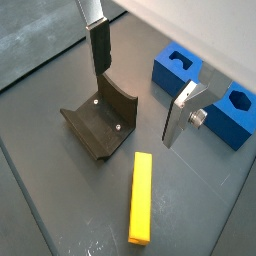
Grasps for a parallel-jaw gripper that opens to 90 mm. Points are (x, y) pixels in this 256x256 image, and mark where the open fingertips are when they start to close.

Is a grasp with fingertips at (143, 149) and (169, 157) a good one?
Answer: No

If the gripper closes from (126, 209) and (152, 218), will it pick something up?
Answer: Yes

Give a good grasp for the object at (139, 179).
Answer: [[125, 196], [155, 201]]

